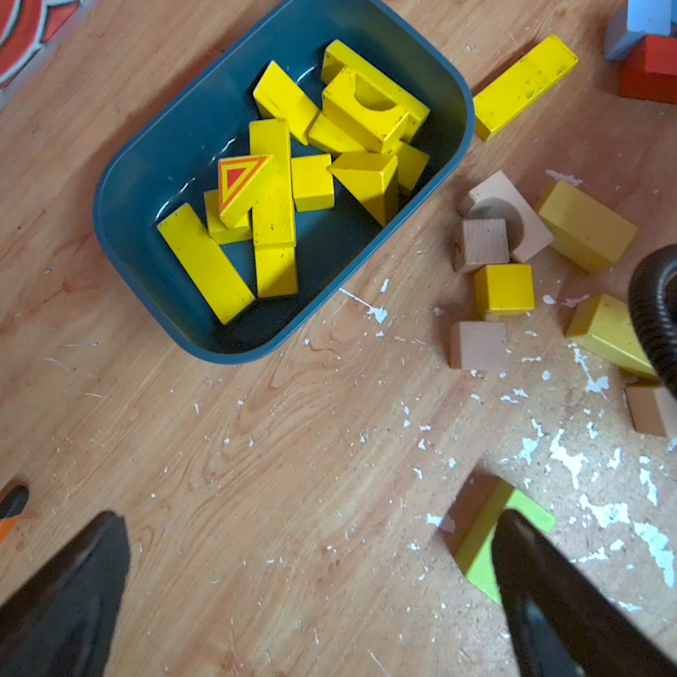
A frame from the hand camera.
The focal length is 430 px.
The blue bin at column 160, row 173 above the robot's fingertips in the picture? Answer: Yes
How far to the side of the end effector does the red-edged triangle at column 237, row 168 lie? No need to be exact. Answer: 4 cm left
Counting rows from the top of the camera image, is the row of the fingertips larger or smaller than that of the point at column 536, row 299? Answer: Larger
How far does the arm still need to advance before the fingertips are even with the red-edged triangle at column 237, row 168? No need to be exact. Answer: Roughly 23 cm
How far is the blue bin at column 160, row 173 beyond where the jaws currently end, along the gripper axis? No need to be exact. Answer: Roughly 27 cm
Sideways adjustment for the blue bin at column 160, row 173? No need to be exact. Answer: 11 cm left
